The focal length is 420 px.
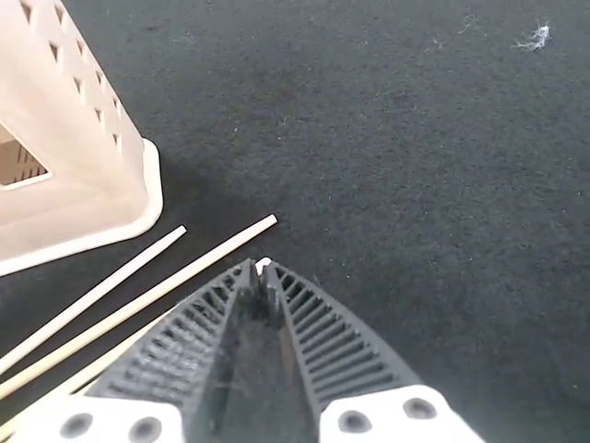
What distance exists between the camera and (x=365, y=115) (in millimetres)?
238

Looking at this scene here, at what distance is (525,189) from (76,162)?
0.201 m

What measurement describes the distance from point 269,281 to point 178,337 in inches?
1.39

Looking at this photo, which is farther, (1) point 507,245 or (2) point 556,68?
(2) point 556,68

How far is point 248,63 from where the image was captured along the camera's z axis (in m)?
0.280

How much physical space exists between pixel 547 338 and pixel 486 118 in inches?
4.55

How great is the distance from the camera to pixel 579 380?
153 mm

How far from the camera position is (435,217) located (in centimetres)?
19.7

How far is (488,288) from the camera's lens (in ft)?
0.578

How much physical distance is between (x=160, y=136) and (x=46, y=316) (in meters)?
0.118

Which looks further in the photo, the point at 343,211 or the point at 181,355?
the point at 343,211

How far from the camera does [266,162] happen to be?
0.232 meters

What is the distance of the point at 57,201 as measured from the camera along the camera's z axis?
190 millimetres

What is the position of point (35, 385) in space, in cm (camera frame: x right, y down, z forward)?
(-11.4, 7.6, 18.8)

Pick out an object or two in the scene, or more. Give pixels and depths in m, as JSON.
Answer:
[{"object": "basket", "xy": [64, 156], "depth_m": 0.171}]

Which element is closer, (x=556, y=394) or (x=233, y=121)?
(x=556, y=394)

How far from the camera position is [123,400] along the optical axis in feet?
0.260

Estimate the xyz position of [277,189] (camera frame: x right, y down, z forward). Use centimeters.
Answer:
(-0.6, -1.4, 22.1)
